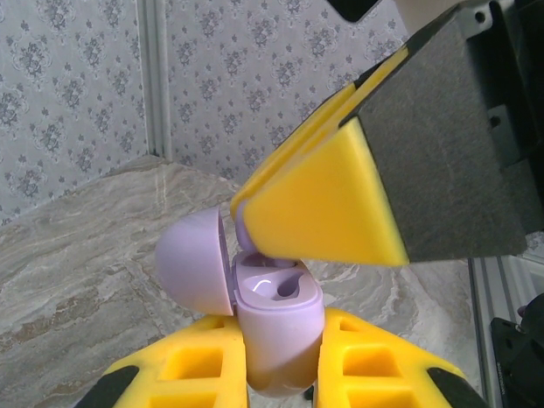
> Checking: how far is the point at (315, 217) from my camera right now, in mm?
about 82 millimeters
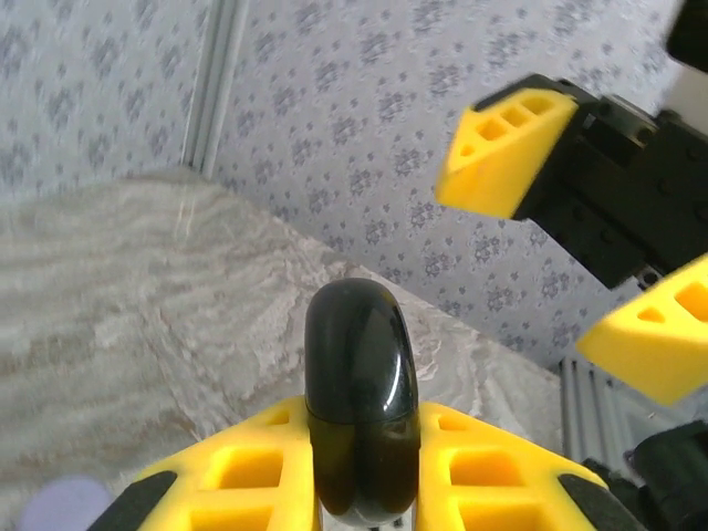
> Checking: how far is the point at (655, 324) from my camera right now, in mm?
about 114 millimeters
